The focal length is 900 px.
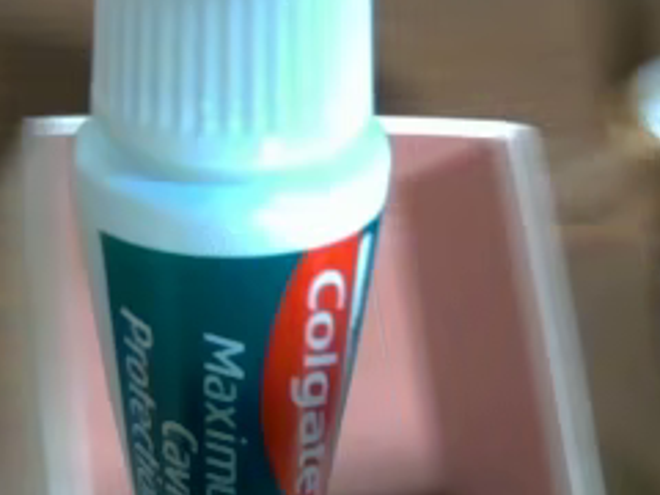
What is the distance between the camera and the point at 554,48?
0.512 metres

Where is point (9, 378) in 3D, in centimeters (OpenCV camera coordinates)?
(-12.4, 5.1, 33.3)

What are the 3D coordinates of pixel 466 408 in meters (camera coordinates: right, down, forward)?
(0.056, 0.068, 0.391)

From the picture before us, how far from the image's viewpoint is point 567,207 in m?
0.492

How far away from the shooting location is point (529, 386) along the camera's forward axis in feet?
1.165

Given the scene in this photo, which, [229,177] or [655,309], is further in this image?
[655,309]

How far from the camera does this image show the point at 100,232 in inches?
2.22

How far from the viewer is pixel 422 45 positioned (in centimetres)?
46.8

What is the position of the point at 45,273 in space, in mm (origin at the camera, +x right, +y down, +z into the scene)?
(-90, 8, 272)

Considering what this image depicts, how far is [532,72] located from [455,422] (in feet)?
0.672

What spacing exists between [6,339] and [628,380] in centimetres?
31.8

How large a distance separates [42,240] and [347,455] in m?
0.184

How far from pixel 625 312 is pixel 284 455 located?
0.461 meters

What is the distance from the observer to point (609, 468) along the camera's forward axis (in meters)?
0.469

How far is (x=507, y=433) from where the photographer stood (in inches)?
14.51

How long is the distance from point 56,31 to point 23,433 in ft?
0.556

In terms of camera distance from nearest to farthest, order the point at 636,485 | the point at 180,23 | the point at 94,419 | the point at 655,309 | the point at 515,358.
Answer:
1. the point at 180,23
2. the point at 94,419
3. the point at 515,358
4. the point at 636,485
5. the point at 655,309

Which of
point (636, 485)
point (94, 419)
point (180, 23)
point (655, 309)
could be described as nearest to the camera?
point (180, 23)

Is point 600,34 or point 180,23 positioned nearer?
point 180,23

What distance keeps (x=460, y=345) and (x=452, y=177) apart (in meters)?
0.071

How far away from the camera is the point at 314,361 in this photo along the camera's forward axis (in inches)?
2.39

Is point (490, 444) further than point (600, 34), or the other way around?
point (600, 34)

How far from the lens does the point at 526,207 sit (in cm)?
35.6
